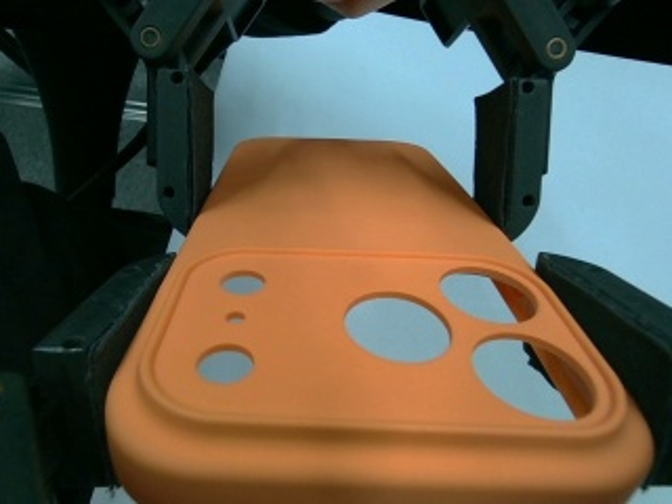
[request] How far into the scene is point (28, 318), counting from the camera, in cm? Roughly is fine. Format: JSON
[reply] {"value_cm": 22}
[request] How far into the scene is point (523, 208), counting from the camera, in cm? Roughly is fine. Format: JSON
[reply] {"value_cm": 11}
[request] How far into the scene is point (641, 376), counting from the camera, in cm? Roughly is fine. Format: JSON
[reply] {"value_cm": 7}
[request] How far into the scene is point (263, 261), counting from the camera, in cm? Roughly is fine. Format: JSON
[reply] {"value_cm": 8}
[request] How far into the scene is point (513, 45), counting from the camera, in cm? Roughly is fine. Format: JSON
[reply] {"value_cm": 12}
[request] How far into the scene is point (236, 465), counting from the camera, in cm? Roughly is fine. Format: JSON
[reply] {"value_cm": 5}
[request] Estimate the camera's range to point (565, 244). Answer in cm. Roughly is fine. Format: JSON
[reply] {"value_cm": 30}
